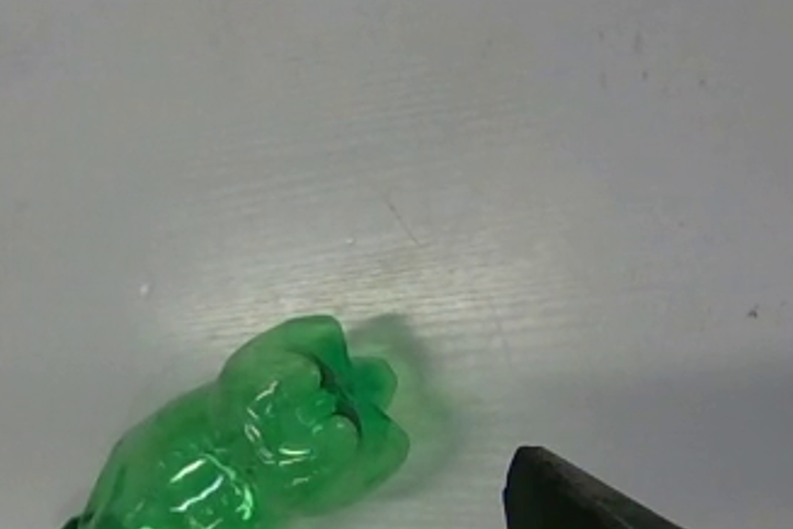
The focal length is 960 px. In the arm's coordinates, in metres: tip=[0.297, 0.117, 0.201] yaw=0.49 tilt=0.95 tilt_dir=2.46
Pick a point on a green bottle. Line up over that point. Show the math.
Green bottle: at (280, 442)
Going straight down, the gripper lands at: (516, 393)
Gap right in the image ~ -0.059 m
Gap up in the image ~ -0.014 m
Image right, in the arm's axes = (cos(yaw), sin(yaw)) = (cos(0.49), sin(0.49)) = (0.882, 0.471)
Image up, in the arm's axes = (-sin(yaw), cos(yaw)) = (-0.471, 0.882)
Move = gap right * image right + gap up * image up = -0.059 * (0.882, 0.471) + (-0.014) * (-0.471, 0.882) = (-0.045, -0.040) m
New position = tip + move = (0.297, 0.117) + (-0.045, -0.040) = (0.252, 0.077) m
Distance to move = sqrt((-0.045)**2 + (-0.040)**2) = 0.060 m
Lined up before the move (within 0.02 m)? 0.060 >= 0.02, so no
